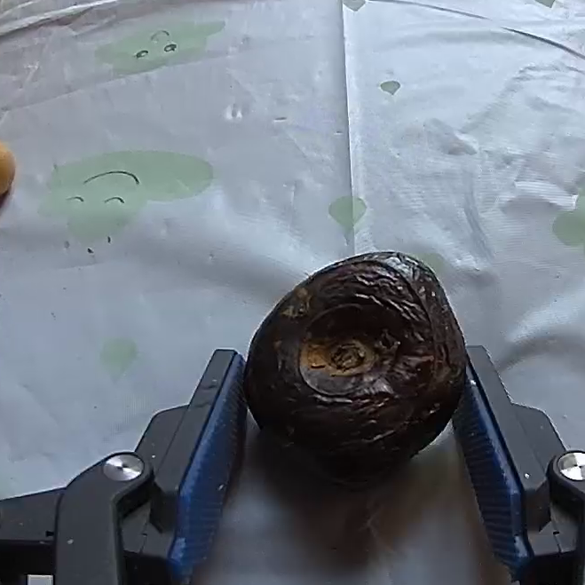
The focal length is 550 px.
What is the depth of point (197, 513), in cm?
7.3
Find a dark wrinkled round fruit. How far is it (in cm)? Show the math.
Position in the image: (358, 359)
Opposite edges: (271, 437), (446, 299)
Span in pixels = √((446 - 271)² + (437 - 299)²) = 223 px
Actual span ≈ 4.4 cm
Distance from the camera = focal length × actual span / span in pixels = 550 × 4.4 / 223 = 10.9 cm
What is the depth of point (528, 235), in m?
0.146
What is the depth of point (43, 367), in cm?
13.2
